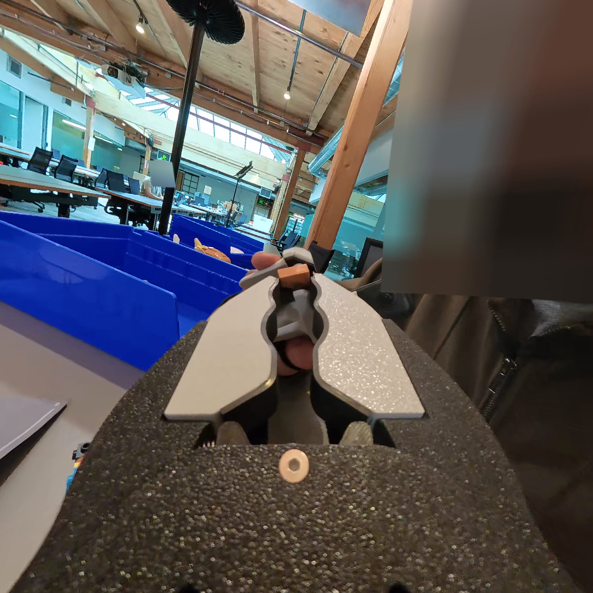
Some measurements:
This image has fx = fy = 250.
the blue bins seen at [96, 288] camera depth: 253 mm
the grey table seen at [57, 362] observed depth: 244 mm
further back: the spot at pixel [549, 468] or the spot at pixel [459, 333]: The spot at pixel [459, 333]
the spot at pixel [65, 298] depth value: 270 mm
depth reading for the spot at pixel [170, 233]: 924 mm
